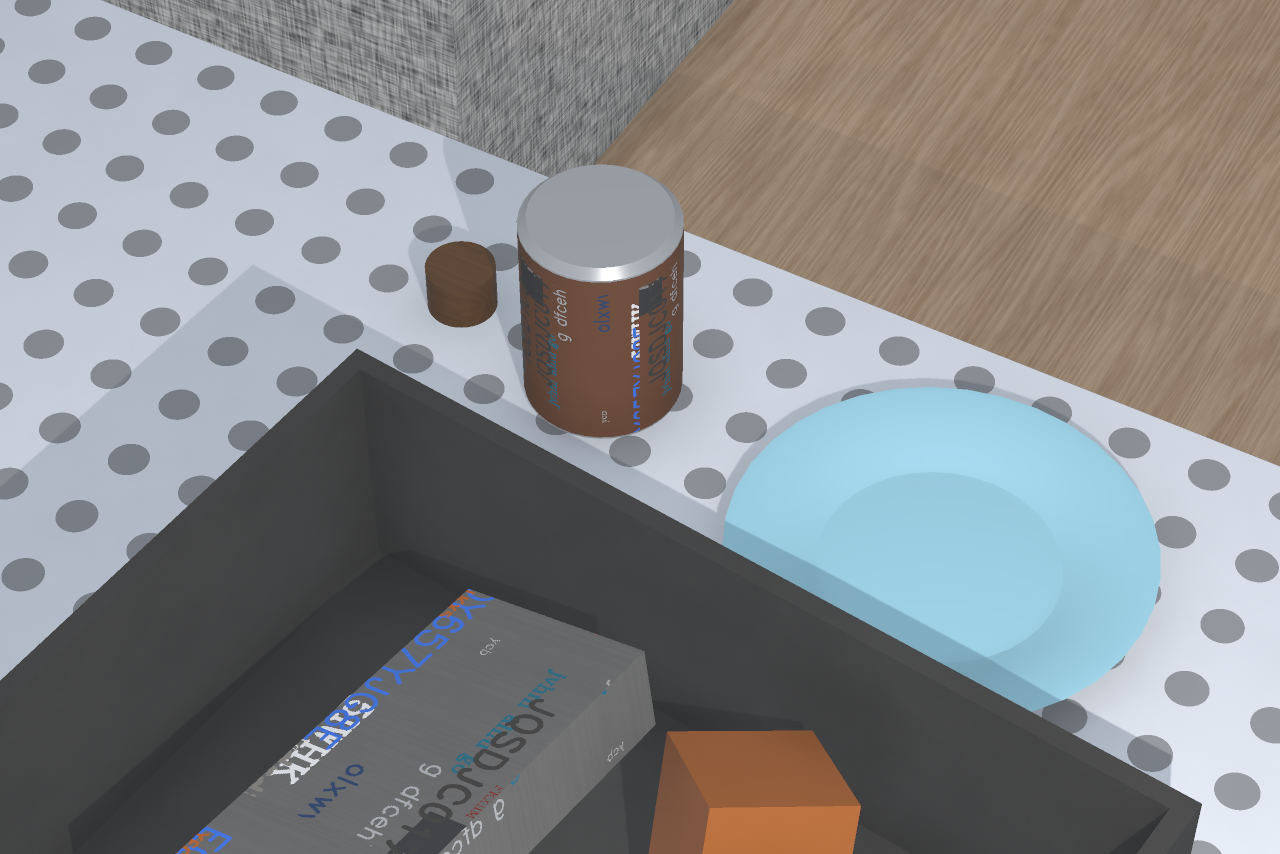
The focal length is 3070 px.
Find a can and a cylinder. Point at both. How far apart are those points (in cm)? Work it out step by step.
Can: pixel (601, 300), depth ≈ 134.0 cm
Cylinder: pixel (461, 284), depth ≈ 144.5 cm
Offset in the image plane ≈ 6.8 cm
Depth offset = 144.5 − 134.0 = 10.5 cm
Straight-line distance = √(offset in the image plane² + depth offset²) = √(6.8² + 10.5²) = 12.5 cm
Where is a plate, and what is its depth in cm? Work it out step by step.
Location: (959, 534)
Edge pixels: (790, 428), (1147, 620)
Span in pixels = √((1147 − 790)² + (620 − 428)²) = 405 px
Actual span ≈ 18.7 cm
Depth = focal length × actual span / span in pixels = 3070 × 18.7 / 405 = 141.8 cm
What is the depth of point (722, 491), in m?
1.390
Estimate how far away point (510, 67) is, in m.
2.221
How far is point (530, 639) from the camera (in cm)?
120.5
